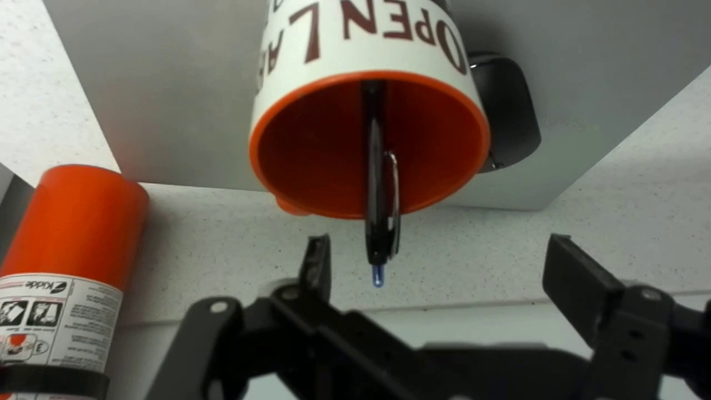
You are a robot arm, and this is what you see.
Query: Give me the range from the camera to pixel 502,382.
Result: Pixel 502,382 sits about 3.4 inches away.
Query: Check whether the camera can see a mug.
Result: Yes.
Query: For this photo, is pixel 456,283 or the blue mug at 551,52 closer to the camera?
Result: I can't tell, because I don't see any blue mug.
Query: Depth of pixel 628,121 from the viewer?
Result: Maybe 11.0 inches.
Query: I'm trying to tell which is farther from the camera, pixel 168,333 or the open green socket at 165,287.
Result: There isn't an open green socket in this view.
